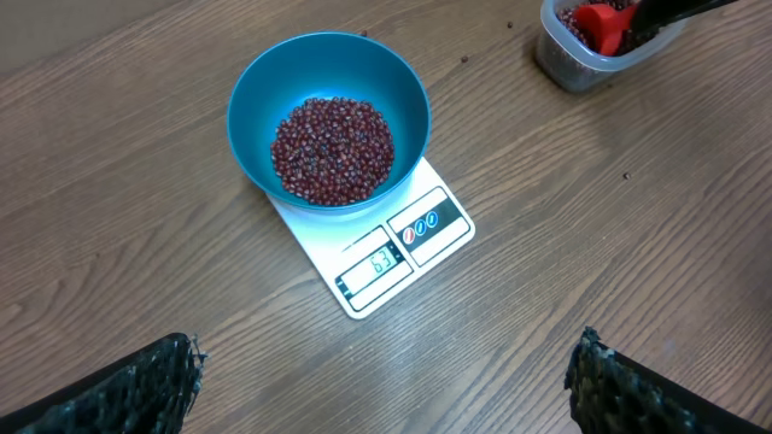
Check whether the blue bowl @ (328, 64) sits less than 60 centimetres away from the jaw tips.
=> yep
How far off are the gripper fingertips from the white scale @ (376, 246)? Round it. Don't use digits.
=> twenty-eight centimetres
